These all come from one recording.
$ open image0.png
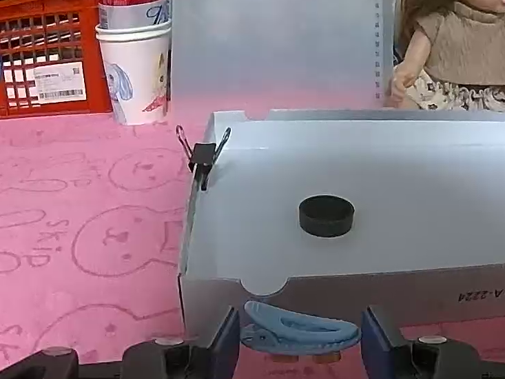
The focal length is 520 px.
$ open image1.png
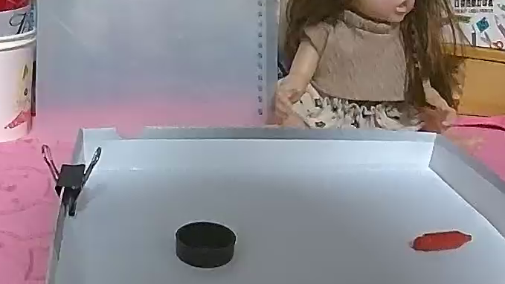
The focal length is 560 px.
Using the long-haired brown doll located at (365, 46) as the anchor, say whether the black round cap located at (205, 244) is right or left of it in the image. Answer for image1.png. left
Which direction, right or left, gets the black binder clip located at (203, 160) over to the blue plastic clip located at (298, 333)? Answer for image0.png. right
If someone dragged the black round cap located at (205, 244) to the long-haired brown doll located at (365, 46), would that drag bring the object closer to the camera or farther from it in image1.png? farther
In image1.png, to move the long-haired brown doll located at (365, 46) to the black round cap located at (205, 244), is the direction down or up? down
